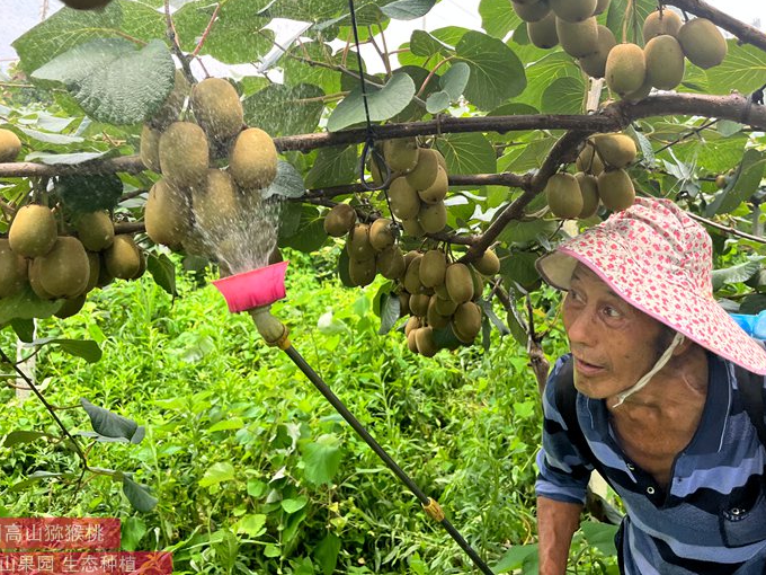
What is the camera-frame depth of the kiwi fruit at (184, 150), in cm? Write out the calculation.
Edges: (184, 121), (184, 187)
True span parallel to the image plane ≈ 7.3 cm
Apparent span = 187 − 121 = 66 px
Focal length ≈ 720 px
Distance = focal length × true span ÷ apparent span = 720 × 7.3 ÷ 66 = 79.6 cm
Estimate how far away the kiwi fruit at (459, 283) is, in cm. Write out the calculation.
Edges: (459, 262), (459, 304)
True span parallel to the image plane ≈ 9.4 cm
Apparent span = 304 − 262 = 42 px
Distance = focal length × true span ÷ apparent span = 720 × 9.4 ÷ 42 = 161.1 cm
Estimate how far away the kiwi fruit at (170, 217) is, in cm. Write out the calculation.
Edges: (162, 178), (169, 247)
True span parallel to the image plane ≈ 8.2 cm
Apparent span = √((169 − 162)² + (247 − 178)²) = 69 px
Distance = focal length × true span ÷ apparent span = 720 × 8.2 ÷ 69 = 85.6 cm
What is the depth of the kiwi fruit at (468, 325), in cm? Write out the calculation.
Edges: (467, 302), (467, 344)
True span parallel to the image plane ≈ 10.2 cm
Apparent span = 344 − 302 = 42 px
Distance = focal length × true span ÷ apparent span = 720 × 10.2 ÷ 42 = 174.9 cm
